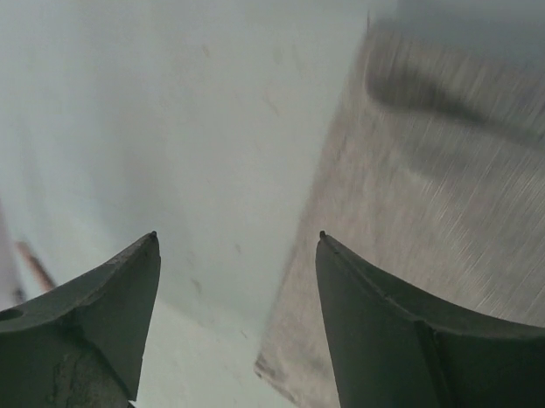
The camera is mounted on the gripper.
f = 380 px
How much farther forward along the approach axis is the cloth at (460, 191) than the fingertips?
2.5 cm in the pointing direction.
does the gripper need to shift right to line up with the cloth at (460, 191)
Yes
